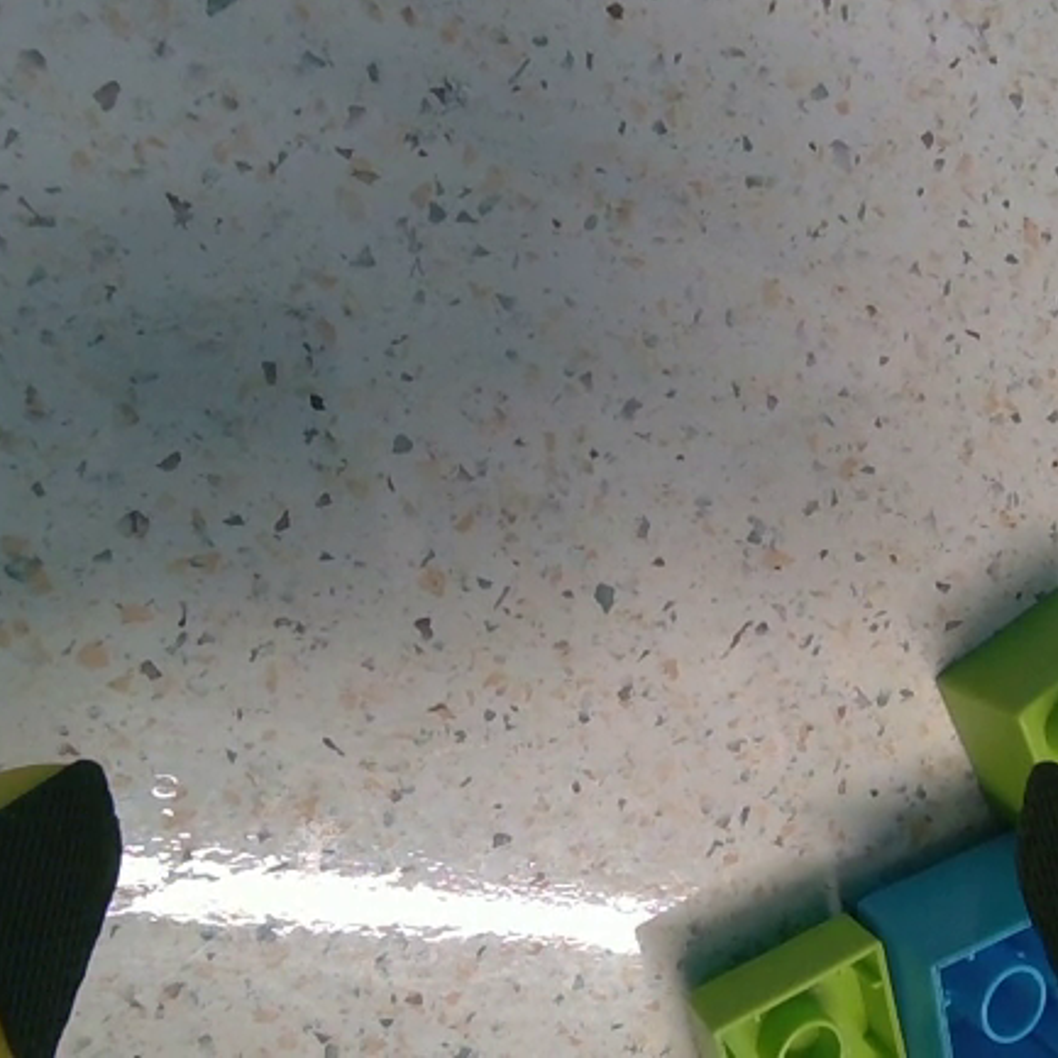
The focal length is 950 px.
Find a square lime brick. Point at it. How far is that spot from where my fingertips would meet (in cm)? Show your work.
Where the fingertips would meet: pixel (567, 819), depth ≈ 9.3 cm
Square lime brick: pixel (812, 998), depth ≈ 15.5 cm
Ahead = object depth - fingertip depth = 15.5 - 9.3 = 6.2 cm
Right of the fingertips ≈ 4.1 cm
Down from the fingertips ≈ 5.3 cm
Distance = √(ahead² + right² + down²) = √(6.2² + 4.1² + 5.3²) = 9.1 cm
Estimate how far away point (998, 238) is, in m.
0.163
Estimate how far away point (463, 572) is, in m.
0.137
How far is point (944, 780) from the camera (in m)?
0.171
